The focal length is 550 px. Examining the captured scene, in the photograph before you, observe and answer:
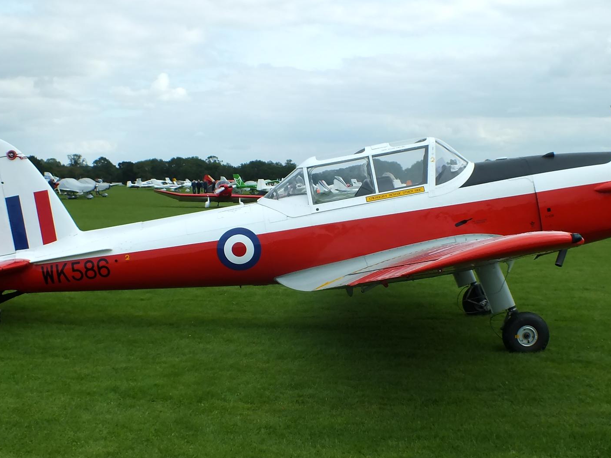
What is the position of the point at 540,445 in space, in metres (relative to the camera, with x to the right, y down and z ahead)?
(1.55, 1.43, 3.71)

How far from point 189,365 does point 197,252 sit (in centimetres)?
140

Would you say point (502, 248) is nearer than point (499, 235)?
Yes

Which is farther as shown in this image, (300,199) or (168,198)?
(168,198)

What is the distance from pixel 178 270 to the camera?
6.17 m

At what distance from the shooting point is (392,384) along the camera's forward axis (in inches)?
187

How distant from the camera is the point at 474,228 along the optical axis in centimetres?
585

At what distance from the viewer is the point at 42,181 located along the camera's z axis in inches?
261

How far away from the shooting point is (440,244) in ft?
19.0

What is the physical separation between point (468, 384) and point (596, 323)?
3.03 metres

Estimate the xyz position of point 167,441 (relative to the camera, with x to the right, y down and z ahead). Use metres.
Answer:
(-0.93, 1.43, 3.68)

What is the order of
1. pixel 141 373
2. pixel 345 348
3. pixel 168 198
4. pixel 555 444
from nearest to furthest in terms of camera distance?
pixel 555 444 → pixel 141 373 → pixel 345 348 → pixel 168 198

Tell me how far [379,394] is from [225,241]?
250cm

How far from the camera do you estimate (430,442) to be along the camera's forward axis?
12.1 feet

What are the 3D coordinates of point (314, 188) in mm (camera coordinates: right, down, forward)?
(94, -456, 6149)

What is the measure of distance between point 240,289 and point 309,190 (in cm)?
346

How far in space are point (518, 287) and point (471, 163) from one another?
3926mm

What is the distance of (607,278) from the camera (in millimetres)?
9942

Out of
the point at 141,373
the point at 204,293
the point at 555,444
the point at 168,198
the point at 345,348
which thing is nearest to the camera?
the point at 555,444

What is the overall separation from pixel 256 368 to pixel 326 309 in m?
2.63

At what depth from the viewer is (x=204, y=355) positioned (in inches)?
217

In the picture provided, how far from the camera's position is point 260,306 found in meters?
7.87

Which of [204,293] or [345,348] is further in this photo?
[204,293]
